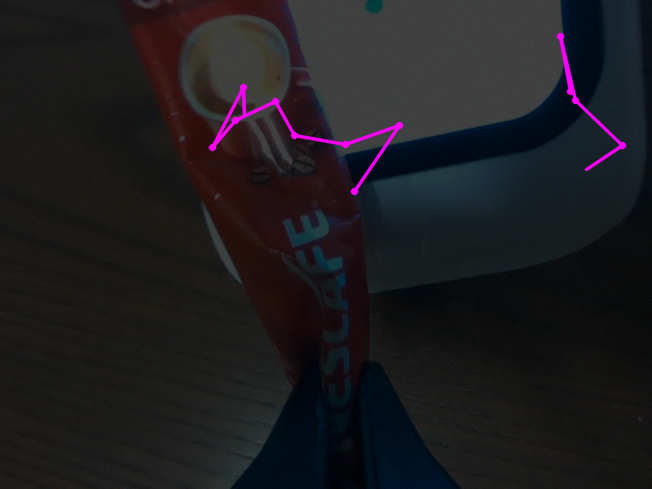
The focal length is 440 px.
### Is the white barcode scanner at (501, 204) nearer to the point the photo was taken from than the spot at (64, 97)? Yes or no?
Yes

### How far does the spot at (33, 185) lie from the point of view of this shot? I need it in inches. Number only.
7.1

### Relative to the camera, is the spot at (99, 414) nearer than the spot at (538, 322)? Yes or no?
No

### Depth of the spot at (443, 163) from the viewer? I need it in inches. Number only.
3.5

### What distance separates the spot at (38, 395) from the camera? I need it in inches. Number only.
6.8

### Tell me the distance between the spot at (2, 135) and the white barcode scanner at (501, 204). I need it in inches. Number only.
7.8

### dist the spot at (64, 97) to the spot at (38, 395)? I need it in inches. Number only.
4.7

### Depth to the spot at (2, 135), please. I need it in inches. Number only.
7.3

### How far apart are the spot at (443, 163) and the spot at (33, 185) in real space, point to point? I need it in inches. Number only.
6.7

